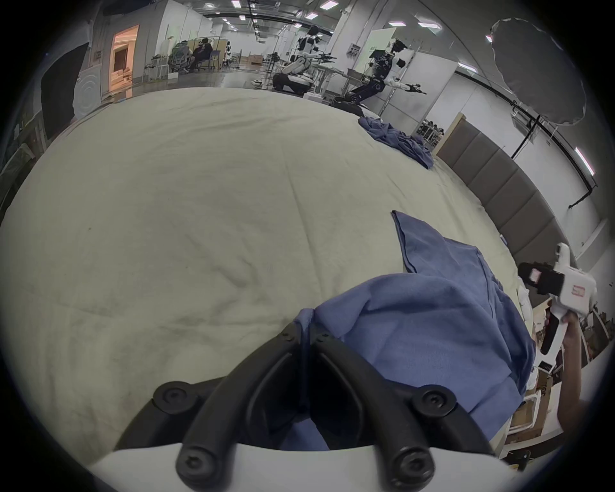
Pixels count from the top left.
Do you think pixel (x=457, y=240) or pixel (x=257, y=356) is closer to the camera?
Options: pixel (x=457, y=240) | pixel (x=257, y=356)
Answer: pixel (x=257, y=356)
Give the 3D distance separating pixel (x=457, y=240) and pixel (x=257, y=213).
Options: 281 centimetres | 140 centimetres | 35 centimetres | 70 centimetres
Answer: 35 centimetres
For this image, determine the depth of pixel (x=281, y=161).
Options: 36 centimetres | 8 centimetres | 22 centimetres | 13 centimetres
Answer: 22 centimetres
How far away does pixel (x=407, y=151) sit from the point where this was shot?
Options: 85 centimetres | 49 centimetres | 147 centimetres
Answer: 49 centimetres
